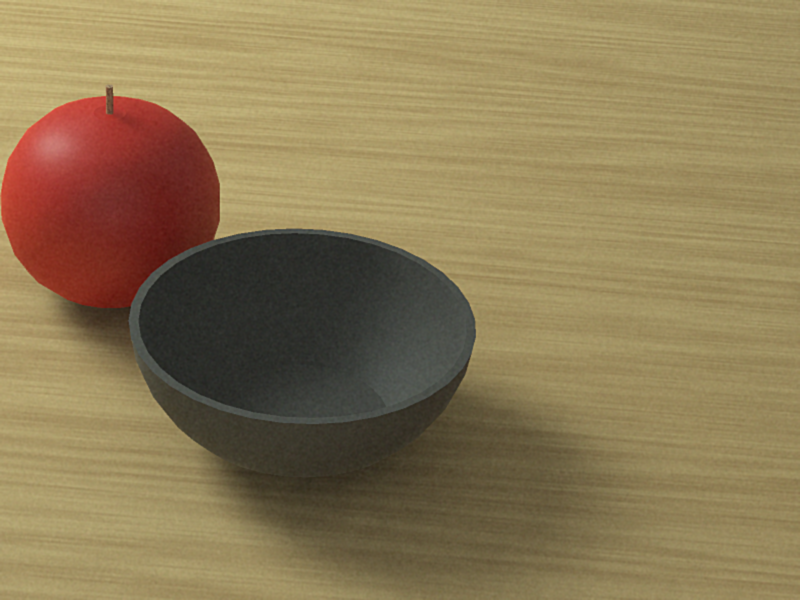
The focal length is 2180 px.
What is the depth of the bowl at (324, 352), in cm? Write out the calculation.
Actual size ≈ 10.4 cm
Edge pixels: (134, 352), (471, 352)
Size in pixels = 471 − 134 = 337 px
Distance = focal length × actual size / size in pixels = 2180 × 10.4 / 337 = 67.3 cm
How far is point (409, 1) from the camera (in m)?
0.98
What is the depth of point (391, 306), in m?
0.72
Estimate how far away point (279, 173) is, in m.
0.84
